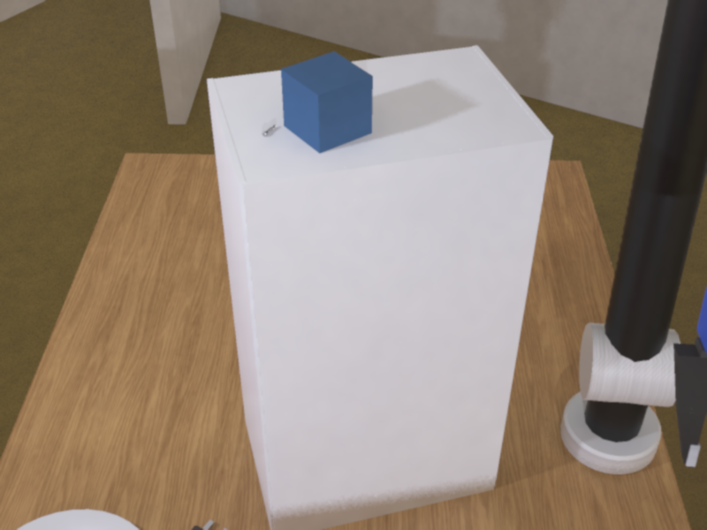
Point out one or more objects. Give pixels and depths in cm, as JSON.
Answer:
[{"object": "cube", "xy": [327, 101], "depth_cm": 75.6}]

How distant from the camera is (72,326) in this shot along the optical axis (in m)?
1.351

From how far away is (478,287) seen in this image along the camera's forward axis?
0.895 m

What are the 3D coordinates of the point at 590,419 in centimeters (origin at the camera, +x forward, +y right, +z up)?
(114.8, 30.1, -19.6)

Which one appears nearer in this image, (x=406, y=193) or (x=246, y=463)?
(x=406, y=193)

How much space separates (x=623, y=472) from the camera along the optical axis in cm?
113.8

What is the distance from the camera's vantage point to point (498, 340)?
0.953 m

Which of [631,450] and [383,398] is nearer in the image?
[383,398]

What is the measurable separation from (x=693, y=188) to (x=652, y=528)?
41.9cm

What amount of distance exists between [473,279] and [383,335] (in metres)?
0.104

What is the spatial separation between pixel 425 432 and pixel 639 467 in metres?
0.313

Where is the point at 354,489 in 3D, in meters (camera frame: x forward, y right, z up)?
(1.050, 0.002, -0.261)

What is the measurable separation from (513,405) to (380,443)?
294 millimetres

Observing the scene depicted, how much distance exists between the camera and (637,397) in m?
1.073

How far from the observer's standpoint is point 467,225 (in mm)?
839

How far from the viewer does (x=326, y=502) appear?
105.0 cm

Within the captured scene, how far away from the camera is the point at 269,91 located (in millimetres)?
867

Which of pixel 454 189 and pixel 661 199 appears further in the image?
pixel 661 199
